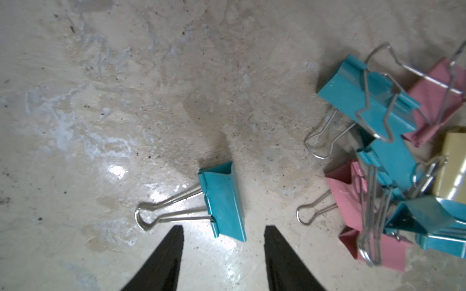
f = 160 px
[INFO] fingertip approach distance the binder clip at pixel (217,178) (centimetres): 2.5
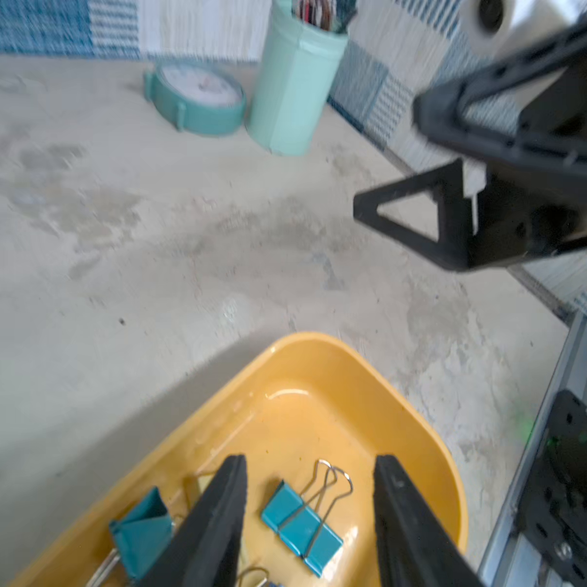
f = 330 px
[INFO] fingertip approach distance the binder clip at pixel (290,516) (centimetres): 6.4
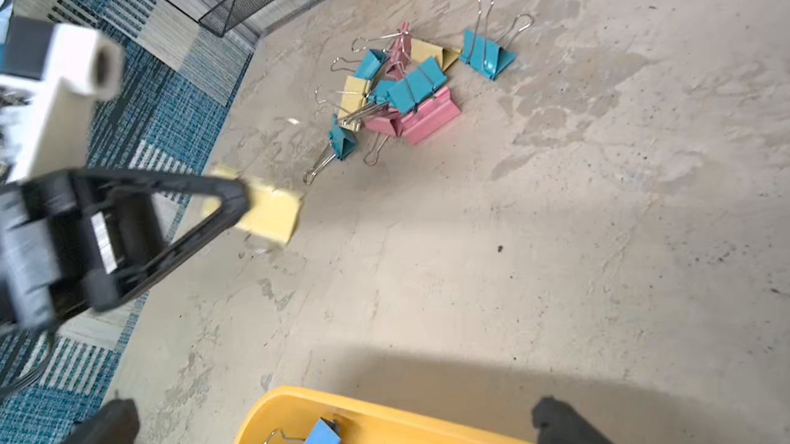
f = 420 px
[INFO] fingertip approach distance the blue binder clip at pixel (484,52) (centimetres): 30.3
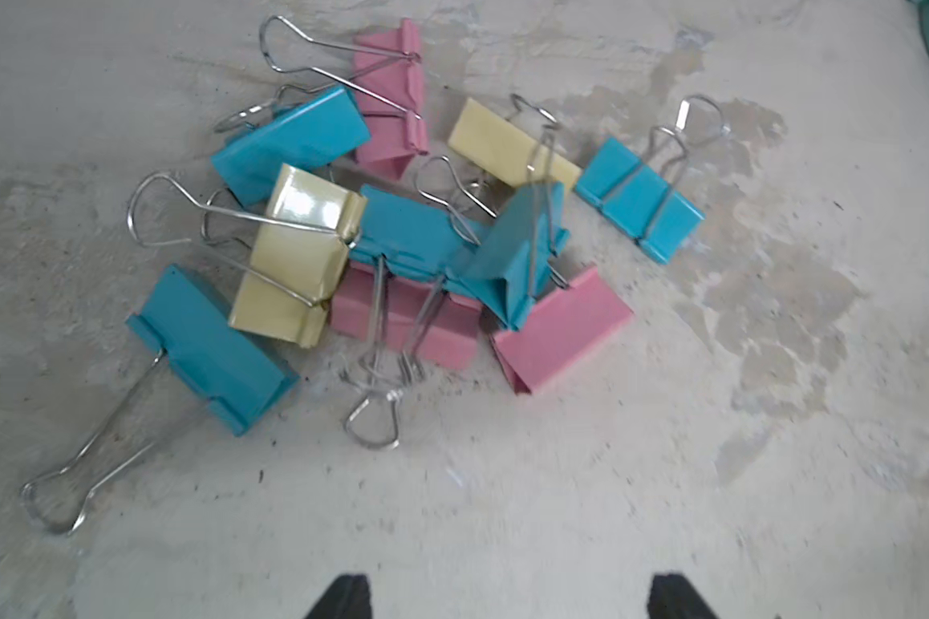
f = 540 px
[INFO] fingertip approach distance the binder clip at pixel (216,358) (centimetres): 8.6
